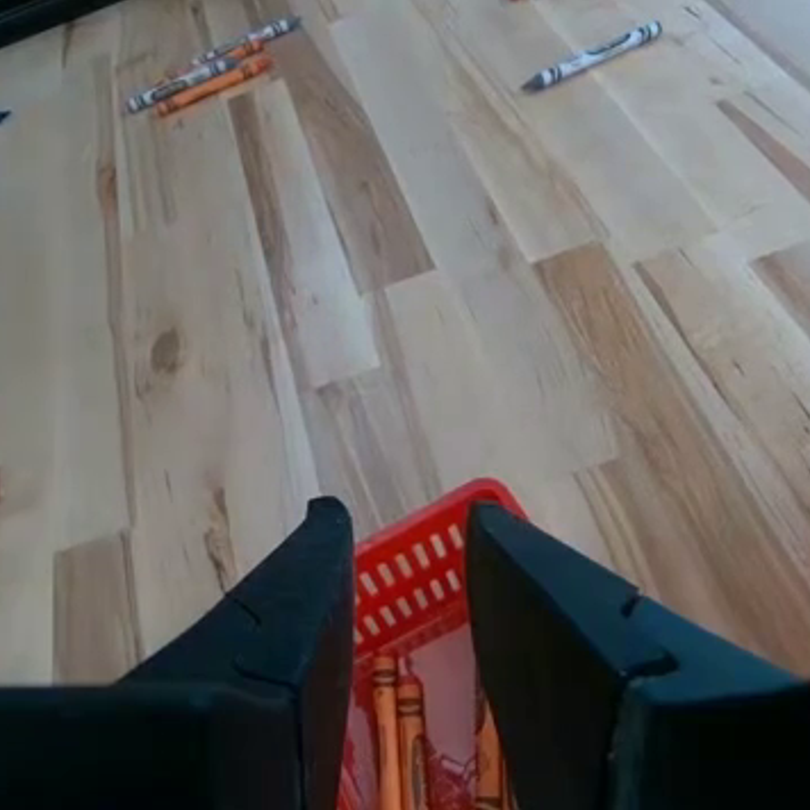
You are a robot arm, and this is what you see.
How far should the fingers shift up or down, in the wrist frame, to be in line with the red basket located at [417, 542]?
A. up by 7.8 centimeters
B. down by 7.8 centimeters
B
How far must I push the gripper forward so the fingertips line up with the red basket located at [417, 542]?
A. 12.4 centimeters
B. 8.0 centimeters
A
